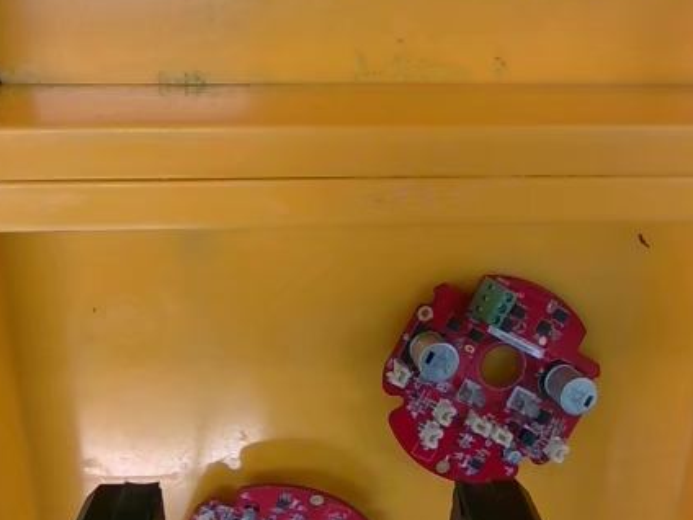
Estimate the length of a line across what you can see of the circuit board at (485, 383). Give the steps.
True size ≈ 9.2 cm
Edge pixels: (448, 478), (526, 282)
Apparent size = sqrt((526 - 448)^2 + (478 - 282)^2) = 211 px
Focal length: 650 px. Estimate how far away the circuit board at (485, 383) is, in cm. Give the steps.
Depth = focal length * true size / apparent size = 650 * 9.2 / 211 = 28.3 cm
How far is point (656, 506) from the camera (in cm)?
30.7
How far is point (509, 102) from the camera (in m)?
0.219
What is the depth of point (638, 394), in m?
0.288
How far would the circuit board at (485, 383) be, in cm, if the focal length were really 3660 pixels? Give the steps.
Depth = focal length * true size / apparent size = 3660 * 9.2 / 211 = 159.6 cm
